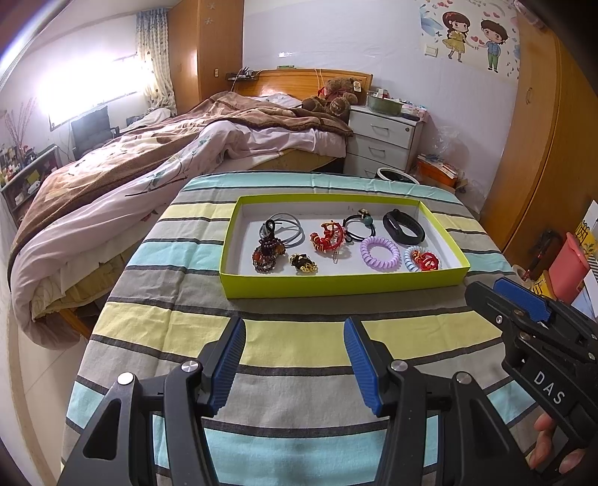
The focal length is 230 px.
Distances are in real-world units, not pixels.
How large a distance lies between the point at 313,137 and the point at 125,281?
1.057m

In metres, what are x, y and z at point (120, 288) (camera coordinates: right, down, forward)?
(-0.206, 0.032, 0.210)

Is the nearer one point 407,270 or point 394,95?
point 407,270

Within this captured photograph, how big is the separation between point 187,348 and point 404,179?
51.08 inches

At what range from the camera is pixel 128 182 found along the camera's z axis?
0.533 meters

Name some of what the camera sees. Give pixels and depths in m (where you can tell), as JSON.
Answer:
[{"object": "table", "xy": [299, 336], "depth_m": 0.193}, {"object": "bed", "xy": [168, 156]}, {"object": "tray", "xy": [336, 286], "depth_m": 0.212}]

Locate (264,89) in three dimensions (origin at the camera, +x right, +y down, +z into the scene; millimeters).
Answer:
(-308, -1638, 1714)

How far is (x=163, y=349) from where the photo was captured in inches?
6.68

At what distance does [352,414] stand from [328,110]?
147.4 cm

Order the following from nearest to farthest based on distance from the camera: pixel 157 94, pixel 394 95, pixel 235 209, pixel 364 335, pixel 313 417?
1. pixel 364 335
2. pixel 313 417
3. pixel 235 209
4. pixel 394 95
5. pixel 157 94

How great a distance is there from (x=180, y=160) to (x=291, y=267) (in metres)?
0.572

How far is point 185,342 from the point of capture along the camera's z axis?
0.585ft

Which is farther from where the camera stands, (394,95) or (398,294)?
(394,95)

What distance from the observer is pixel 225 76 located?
169.8 centimetres

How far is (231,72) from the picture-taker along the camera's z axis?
1702 millimetres

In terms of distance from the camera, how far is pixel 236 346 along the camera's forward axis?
101 millimetres

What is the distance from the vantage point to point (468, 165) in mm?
1168

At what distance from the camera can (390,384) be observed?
70mm
